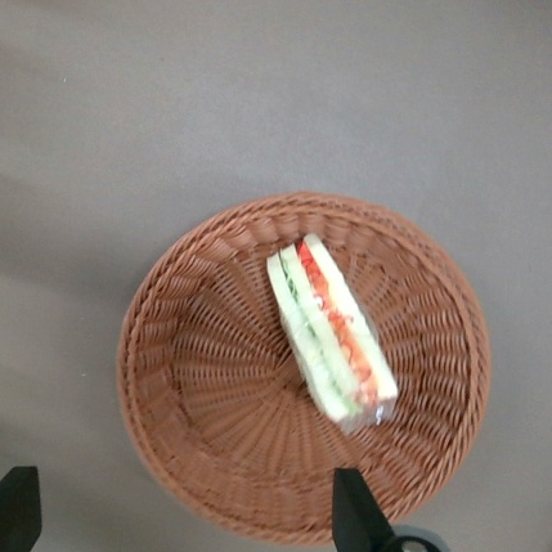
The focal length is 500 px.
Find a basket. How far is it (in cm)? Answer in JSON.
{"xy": [198, 423], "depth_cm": 45.2}
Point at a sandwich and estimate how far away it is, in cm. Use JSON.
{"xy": [332, 330], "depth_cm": 34.5}
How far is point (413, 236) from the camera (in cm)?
36.6
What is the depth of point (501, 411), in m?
0.45
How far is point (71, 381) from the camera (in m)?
0.46
